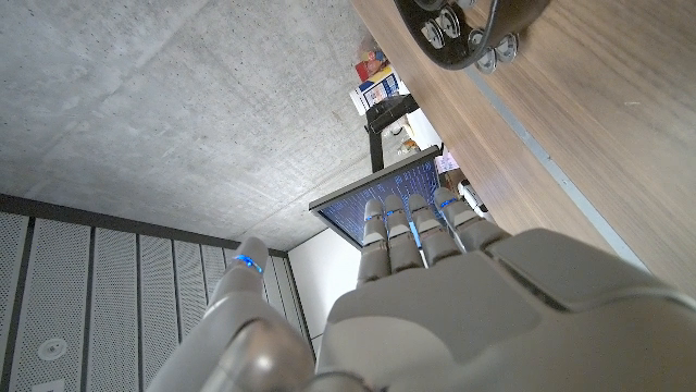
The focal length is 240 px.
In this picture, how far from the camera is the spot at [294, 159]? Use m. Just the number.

1.526

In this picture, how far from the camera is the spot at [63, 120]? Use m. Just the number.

0.878

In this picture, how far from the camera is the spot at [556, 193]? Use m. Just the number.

0.252

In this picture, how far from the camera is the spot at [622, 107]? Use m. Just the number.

0.148

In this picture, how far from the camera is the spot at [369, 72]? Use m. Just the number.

1.060

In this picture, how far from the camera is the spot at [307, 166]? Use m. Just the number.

1.630

